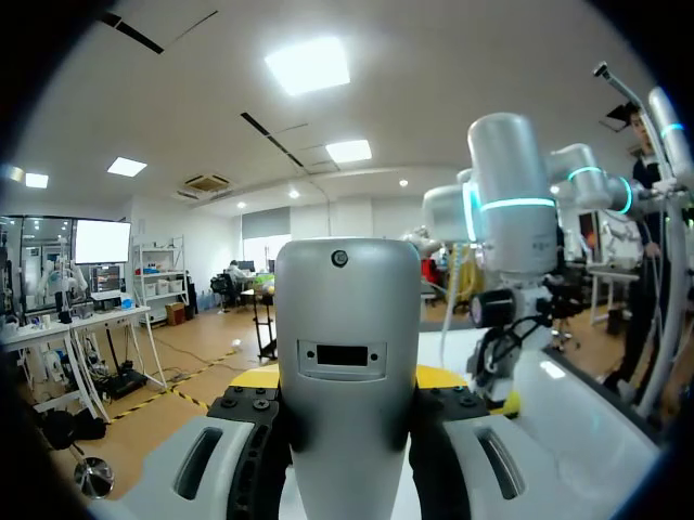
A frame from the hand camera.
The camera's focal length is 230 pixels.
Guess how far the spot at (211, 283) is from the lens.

435cm

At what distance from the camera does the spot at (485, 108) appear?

181cm

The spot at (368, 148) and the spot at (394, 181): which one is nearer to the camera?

the spot at (368, 148)

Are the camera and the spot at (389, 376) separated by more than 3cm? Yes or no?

yes

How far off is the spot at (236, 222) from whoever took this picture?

548cm

